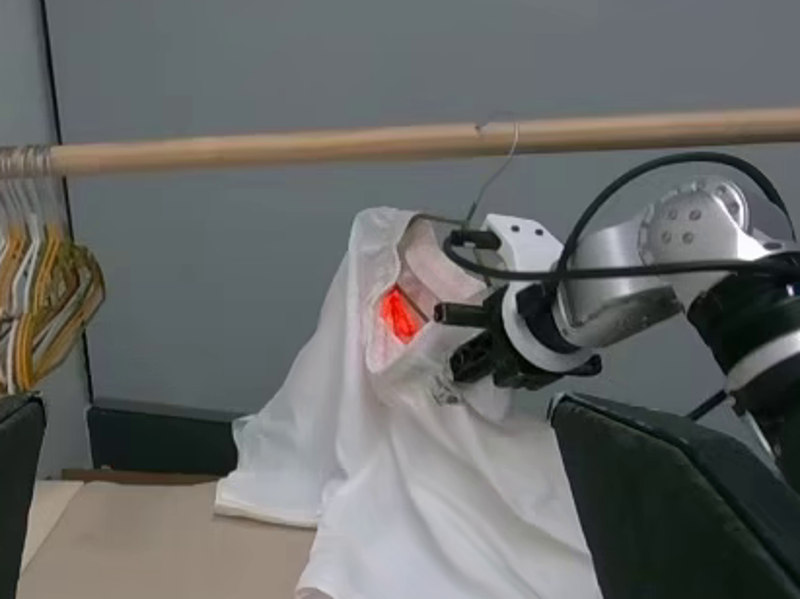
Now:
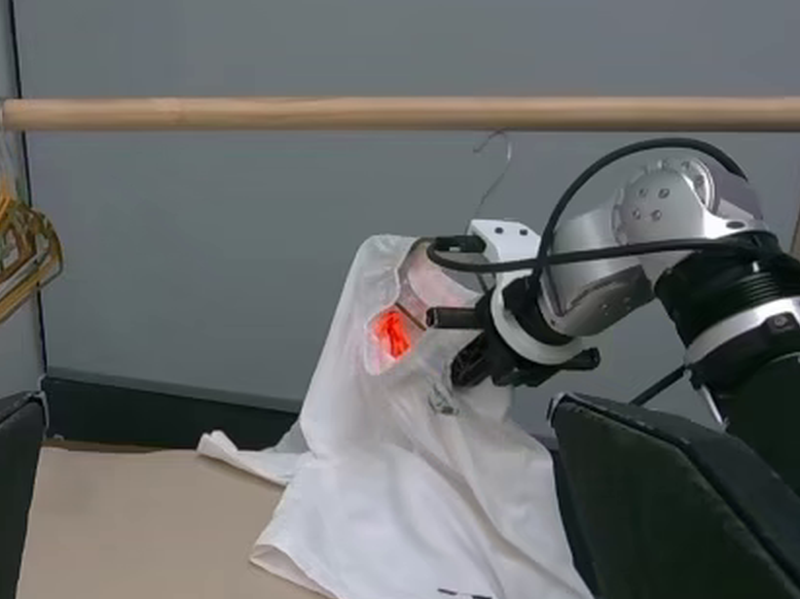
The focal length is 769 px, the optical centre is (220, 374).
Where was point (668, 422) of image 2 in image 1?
on the gripper
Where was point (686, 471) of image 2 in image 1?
on the gripper
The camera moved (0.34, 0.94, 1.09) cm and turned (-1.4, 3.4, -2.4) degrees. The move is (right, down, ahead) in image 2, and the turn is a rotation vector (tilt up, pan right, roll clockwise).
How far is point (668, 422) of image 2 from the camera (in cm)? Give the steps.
In image 1: it moves with the camera, so can't triangulate
Estimated depth ~ 8.5 cm
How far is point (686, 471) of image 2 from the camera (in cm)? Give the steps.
In image 1: it moves with the camera, so can't triangulate
Estimated depth ~ 7.6 cm
